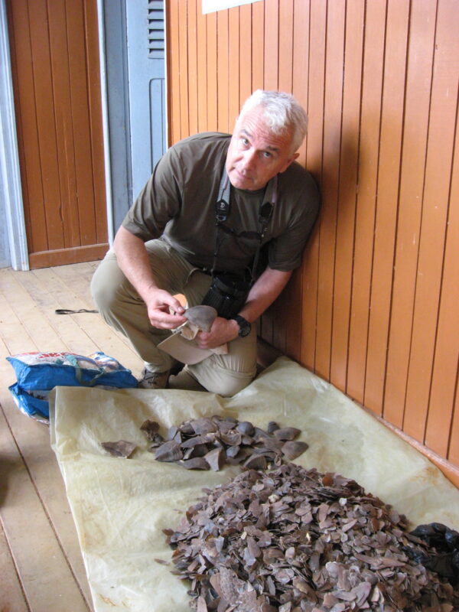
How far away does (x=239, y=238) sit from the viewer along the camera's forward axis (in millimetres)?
2451

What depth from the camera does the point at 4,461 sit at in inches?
87.0

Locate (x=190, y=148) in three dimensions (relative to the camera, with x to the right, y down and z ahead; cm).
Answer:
(-15, -61, 238)

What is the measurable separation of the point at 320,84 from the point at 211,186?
0.55 meters

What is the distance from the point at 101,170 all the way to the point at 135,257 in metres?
2.25

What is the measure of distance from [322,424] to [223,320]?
1.82 ft

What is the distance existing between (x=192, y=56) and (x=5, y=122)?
167 centimetres

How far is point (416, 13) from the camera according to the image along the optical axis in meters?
1.81

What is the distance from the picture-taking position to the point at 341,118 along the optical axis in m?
2.17

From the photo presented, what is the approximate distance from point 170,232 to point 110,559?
135 cm

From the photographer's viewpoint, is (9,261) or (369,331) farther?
(9,261)

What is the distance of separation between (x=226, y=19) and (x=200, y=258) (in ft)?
3.42

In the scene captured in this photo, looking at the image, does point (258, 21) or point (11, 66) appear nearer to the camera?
point (258, 21)

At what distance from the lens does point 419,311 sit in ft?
6.51

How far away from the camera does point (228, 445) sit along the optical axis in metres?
2.19

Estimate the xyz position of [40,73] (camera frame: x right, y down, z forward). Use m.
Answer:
(-1.25, -1.54, 4.07)

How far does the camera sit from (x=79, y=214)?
446 centimetres

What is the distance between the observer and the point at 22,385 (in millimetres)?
2346

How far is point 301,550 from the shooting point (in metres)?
1.60

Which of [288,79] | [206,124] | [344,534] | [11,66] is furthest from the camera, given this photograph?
[11,66]

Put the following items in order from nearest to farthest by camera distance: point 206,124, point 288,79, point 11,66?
1. point 288,79
2. point 206,124
3. point 11,66

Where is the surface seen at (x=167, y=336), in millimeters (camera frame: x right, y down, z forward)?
(-274, 135, 2742)
